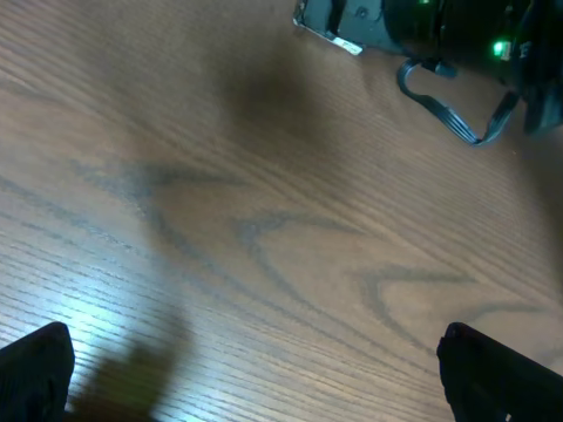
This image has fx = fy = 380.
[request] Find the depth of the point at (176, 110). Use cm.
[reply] 27.4cm
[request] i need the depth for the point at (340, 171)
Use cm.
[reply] 31.4cm
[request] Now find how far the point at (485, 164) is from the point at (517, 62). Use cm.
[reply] 22.3cm
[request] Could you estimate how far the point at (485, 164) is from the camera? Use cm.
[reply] 36.3cm
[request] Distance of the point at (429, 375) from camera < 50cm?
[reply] Yes
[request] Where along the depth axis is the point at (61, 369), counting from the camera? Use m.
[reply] 0.089m
